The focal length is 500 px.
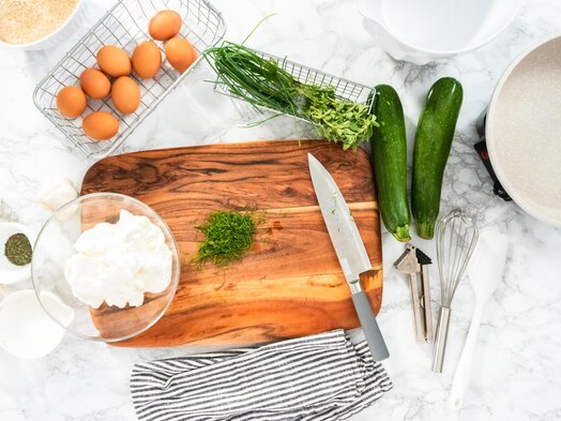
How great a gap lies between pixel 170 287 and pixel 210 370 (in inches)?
8.2

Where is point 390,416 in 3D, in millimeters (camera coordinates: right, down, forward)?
(251, 470, 1150)

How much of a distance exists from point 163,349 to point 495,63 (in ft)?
3.21

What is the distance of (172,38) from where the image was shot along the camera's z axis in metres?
1.02

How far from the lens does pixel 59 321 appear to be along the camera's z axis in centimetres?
102

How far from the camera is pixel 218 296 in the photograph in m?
1.07

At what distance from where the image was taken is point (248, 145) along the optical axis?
42.4 inches

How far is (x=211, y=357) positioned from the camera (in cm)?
110

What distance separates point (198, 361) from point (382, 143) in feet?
2.02

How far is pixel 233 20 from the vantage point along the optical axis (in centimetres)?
111

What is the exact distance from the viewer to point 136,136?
111cm

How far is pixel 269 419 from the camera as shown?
3.52 feet

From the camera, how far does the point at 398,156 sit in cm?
103

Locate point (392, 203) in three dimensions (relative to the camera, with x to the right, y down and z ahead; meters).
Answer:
(0.23, -0.02, 1.03)

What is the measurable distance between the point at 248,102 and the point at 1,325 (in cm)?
72

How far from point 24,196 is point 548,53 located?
1.13 m

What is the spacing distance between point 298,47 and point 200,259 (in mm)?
513

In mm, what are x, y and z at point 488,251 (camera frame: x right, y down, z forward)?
(457, 89, 1107)
